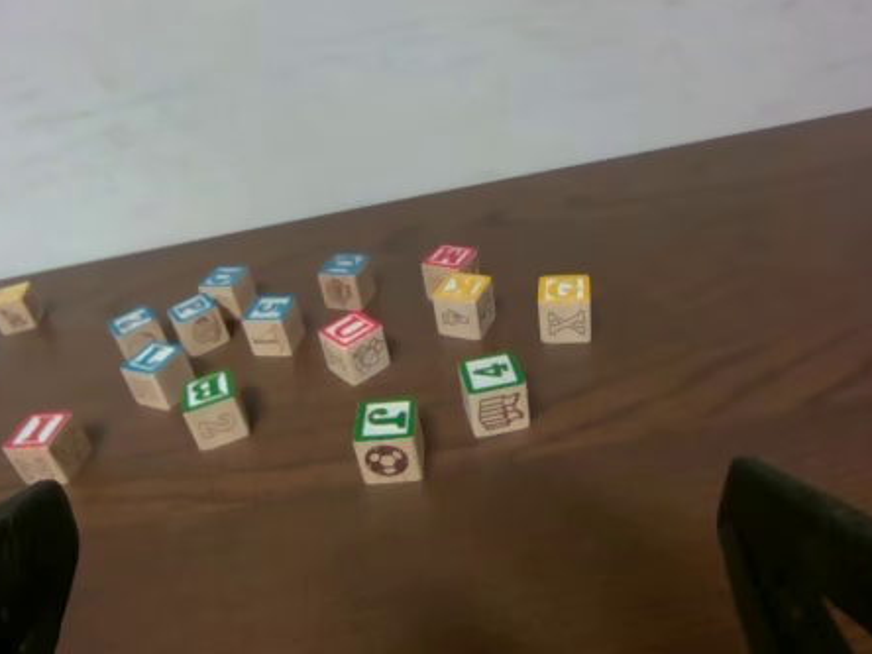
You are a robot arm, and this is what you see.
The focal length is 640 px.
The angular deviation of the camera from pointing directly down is 55 degrees.
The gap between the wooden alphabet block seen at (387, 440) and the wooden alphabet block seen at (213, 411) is 7.6 cm.
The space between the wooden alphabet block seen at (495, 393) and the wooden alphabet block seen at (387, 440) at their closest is 2.4 cm.
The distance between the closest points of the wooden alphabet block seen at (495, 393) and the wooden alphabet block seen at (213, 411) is 12.4 cm.
